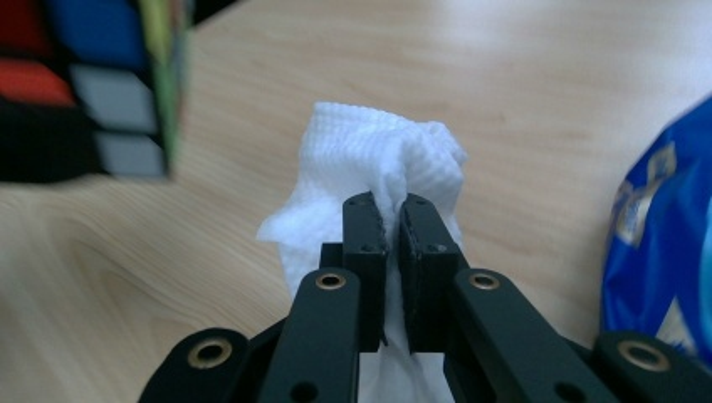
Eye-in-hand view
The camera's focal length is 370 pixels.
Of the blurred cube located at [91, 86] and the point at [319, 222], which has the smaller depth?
The blurred cube located at [91, 86].
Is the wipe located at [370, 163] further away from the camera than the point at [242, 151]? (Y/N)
N.
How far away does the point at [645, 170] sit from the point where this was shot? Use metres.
0.161 m.
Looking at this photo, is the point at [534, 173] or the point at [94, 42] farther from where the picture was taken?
The point at [534, 173].
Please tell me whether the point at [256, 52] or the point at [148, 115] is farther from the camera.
The point at [256, 52].
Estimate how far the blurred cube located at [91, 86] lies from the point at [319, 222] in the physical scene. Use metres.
0.079 m.
